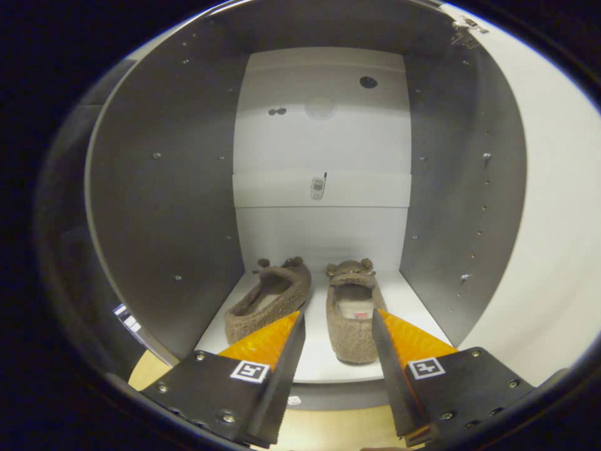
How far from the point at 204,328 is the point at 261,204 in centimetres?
27.8

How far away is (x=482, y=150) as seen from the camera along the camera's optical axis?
0.435 ft

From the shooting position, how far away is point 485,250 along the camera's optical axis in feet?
0.46

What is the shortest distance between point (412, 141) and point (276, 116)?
271mm

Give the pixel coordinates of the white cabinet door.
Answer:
(566,237)

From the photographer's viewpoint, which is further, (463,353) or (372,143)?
(372,143)

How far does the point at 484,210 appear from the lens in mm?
142

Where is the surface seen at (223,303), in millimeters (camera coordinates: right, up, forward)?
(-141, -151, 319)

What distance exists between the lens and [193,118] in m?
0.22

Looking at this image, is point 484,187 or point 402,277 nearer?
point 484,187

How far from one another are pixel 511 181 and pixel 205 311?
0.41 m

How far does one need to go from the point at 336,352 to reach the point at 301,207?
295 millimetres

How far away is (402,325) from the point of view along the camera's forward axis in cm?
10.2

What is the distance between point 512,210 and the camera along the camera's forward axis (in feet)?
0.34

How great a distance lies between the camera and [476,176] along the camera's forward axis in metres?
0.15

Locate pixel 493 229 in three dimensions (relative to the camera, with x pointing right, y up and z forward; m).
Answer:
(0.178, -0.002, 0.129)

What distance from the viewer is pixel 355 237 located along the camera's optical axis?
1.315ft

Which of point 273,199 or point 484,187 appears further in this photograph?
point 273,199
